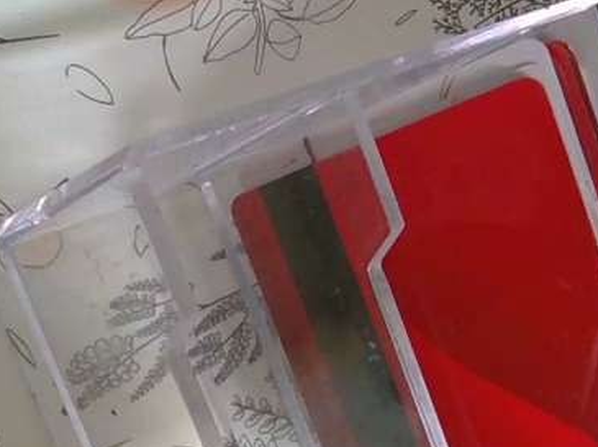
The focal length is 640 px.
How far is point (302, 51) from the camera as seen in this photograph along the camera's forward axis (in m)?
0.155

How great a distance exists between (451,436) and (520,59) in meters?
0.060

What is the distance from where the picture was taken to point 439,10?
0.179 m

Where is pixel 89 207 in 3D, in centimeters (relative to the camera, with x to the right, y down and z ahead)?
(-4.1, -0.3, 12.4)

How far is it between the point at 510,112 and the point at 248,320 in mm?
68

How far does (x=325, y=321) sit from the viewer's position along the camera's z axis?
0.362 feet

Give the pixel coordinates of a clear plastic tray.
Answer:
(82,244)

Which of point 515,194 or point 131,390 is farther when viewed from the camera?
point 131,390

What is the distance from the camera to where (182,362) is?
0.417 ft

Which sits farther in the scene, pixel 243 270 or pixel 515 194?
pixel 243 270

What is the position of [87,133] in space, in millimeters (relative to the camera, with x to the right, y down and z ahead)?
(-42, -18, 126)

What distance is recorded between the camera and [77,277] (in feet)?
0.394

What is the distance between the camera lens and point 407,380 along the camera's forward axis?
106 millimetres

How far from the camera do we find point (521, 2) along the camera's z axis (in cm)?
19.7

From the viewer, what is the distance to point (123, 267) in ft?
0.409

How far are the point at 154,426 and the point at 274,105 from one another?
0.074 meters
